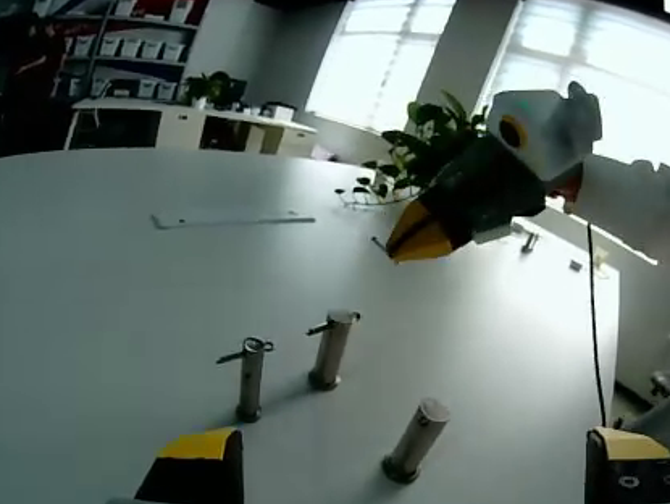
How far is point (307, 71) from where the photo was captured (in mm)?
4127

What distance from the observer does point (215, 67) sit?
438.0 cm

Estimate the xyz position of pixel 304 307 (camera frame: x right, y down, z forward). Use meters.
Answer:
(-0.033, 0.058, 0.360)

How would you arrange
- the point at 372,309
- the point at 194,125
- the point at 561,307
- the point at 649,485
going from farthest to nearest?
the point at 194,125, the point at 561,307, the point at 372,309, the point at 649,485

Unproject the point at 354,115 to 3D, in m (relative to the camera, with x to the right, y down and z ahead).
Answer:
(0.161, -1.514, 3.594)

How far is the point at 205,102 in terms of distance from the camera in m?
2.924

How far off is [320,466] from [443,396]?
0.139 meters

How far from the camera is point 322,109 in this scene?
397.4cm

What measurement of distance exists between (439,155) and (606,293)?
2.293 feet

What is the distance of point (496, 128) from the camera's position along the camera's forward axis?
22.8cm

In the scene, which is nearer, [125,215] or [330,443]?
[330,443]

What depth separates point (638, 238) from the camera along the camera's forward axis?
8.65 inches

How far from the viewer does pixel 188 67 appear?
4112 mm

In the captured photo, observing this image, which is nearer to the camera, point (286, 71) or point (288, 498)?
point (288, 498)

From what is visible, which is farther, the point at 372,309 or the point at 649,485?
the point at 372,309

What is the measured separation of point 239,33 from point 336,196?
4.981m

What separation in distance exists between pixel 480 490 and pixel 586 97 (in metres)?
0.289

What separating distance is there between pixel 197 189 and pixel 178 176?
0.098 meters

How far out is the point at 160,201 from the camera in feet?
1.740

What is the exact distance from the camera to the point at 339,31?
375.2 cm

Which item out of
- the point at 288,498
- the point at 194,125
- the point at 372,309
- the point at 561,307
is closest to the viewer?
the point at 288,498

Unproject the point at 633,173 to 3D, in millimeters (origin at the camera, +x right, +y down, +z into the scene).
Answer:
(254, -79, 209)

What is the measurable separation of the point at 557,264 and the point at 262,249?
0.974m
